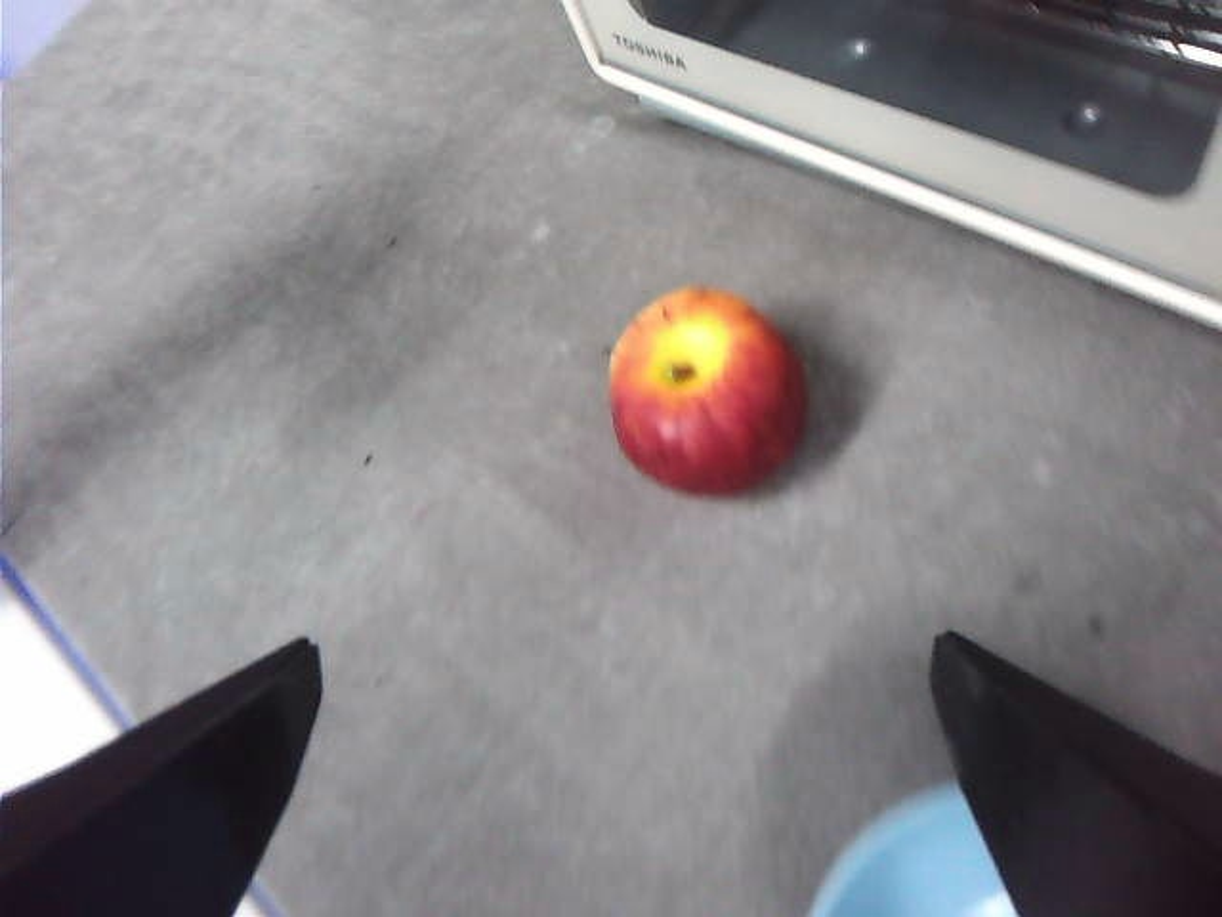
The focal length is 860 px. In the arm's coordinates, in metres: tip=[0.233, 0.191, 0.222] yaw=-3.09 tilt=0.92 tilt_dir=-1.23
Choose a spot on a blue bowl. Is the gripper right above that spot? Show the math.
Blue bowl: pixel (919, 864)
Where the gripper would land: (830, 811)
Offset right in the image: about 0.027 m
Offset up in the image: about -0.017 m
Image right, in the arm's axes = (cos(yaw), sin(yaw)) = (cos(-3.09), sin(-3.09)) = (-0.999, -0.052)
Image up, in the arm's axes = (-sin(yaw), cos(yaw)) = (0.052, -0.999)
Move = offset right * image right + offset up * image up = 0.027 * (-0.999, -0.052) + (-0.017) * (0.052, -0.999) = (-0.028, 0.016) m
Goal = tip + move = (0.233, 0.191) + (-0.028, 0.016) = (0.205, 0.207) m
Length of the move = sqrt((-0.028)^2 + 0.016^2) = 0.032 m
Lined up (within 0.02 m)? 0.032 >= 0.02, so no
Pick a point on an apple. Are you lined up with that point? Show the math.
Apple: pixel (707, 381)
Where the gripper would land: (830, 811)
Offset right in the image: about -0.017 m
Offset up in the image: about 0.129 m
Image right, in the arm's axes = (cos(yaw), sin(yaw)) = (cos(-3.09), sin(-3.09)) = (-0.999, -0.052)
Image up, in the arm's axes = (-sin(yaw), cos(yaw)) = (0.052, -0.999)
Move = offset right * image right + offset up * image up = -0.017 * (-0.999, -0.052) + 0.129 * (0.052, -0.999) = (0.024, -0.128) m
Goal = tip + move = (0.233, 0.191) + (0.024, -0.128) = (0.257, 0.063) m
Length of the move = sqrt(0.024^2 + (-0.128)^2) = 0.130 m
Lined up (within 0.02 m)? 0.130 >= 0.02, so no
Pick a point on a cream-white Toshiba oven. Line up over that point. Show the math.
Cream-white Toshiba oven: pixel (1051, 125)
Where the gripper would land: (830, 811)
Offset right in the image: about 0.100 m
Offset up in the image: about 0.184 m
Image right, in the arm's axes = (cos(yaw), sin(yaw)) = (cos(-3.09), sin(-3.09)) = (-0.999, -0.052)
Image up, in the arm's axes = (-sin(yaw), cos(yaw)) = (0.052, -0.999)
Move = offset right * image right + offset up * image up = 0.100 * (-0.999, -0.052) + 0.184 * (0.052, -0.999) = (-0.090, -0.189) m
Goal = tip + move = (0.233, 0.191) + (-0.090, -0.189) = (0.143, 0.002) m
Length of the move = sqrt((-0.090)^2 + (-0.189)^2) = 0.209 m
Already lined up (within 0.02 m)? 0.209 >= 0.02, so no
